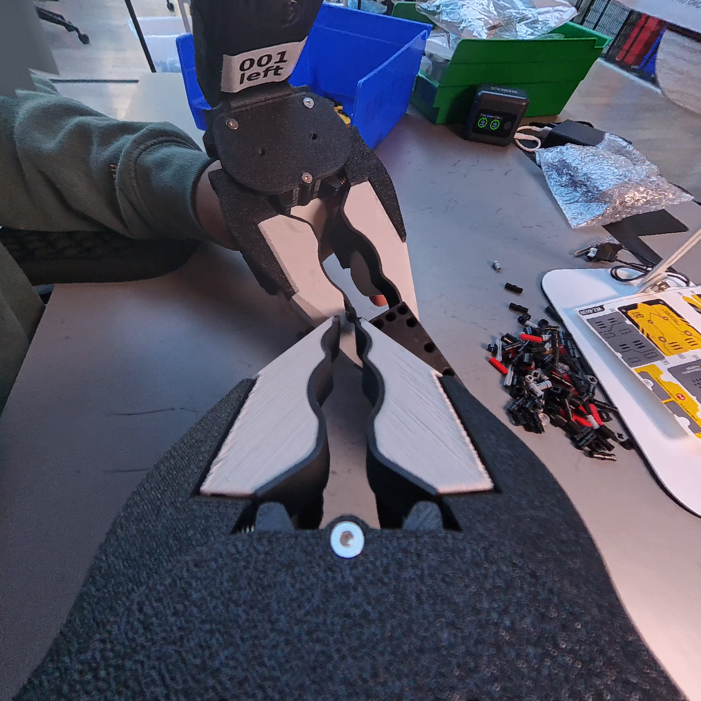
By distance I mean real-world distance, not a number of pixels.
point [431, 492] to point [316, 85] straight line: 674 mm.
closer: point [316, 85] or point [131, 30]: Point [316, 85].
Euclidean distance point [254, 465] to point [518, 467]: 61 mm.
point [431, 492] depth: 63 mm.
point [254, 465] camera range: 68 mm.
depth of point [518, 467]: 68 mm.
